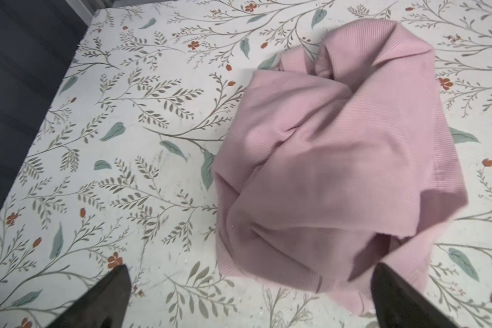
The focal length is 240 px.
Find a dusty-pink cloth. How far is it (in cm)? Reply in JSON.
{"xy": [339, 176], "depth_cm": 15.4}
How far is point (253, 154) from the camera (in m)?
0.191
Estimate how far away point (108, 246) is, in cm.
23.0
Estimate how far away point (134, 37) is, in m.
0.351
